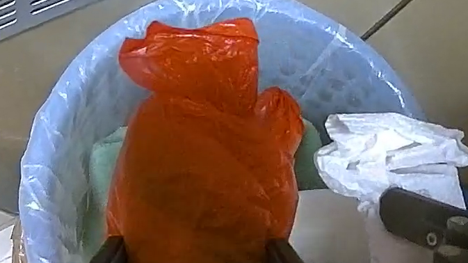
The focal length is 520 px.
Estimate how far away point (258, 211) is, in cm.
14.1
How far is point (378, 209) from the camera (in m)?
0.207
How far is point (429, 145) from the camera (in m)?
0.212
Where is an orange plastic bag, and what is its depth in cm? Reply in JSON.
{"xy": [206, 184], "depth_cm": 14.0}
